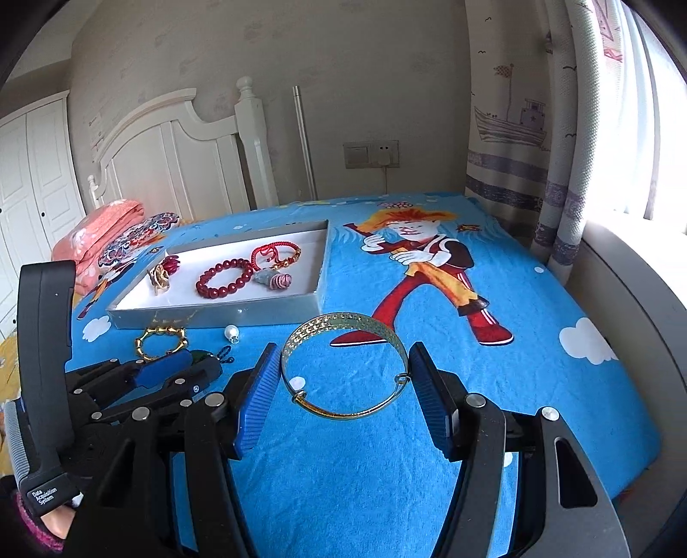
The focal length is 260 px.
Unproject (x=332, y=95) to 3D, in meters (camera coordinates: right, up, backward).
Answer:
(-0.040, 0.590, -0.680)

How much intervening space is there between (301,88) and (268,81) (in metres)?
0.134

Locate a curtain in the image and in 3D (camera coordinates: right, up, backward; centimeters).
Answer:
[515, 129], at (31.6, 28.7, -35.4)

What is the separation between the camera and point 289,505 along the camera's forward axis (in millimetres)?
106

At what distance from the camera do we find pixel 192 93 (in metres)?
0.704

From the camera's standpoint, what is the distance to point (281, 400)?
0.169 m

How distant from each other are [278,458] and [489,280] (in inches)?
9.91

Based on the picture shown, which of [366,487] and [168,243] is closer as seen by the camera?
[366,487]

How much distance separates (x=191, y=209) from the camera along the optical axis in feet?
3.248

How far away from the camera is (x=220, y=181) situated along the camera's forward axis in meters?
0.885

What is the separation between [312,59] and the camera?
24.28 inches

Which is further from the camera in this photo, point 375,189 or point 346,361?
point 375,189

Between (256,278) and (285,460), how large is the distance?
8.02 inches

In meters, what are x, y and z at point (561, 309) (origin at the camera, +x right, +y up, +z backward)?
(0.212, -0.025, -0.196)

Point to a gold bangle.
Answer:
(344, 320)

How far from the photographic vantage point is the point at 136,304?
0.965 ft

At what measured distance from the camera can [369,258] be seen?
1.046 ft

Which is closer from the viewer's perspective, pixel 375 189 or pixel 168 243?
pixel 168 243

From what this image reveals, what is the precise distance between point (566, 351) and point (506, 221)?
355 mm
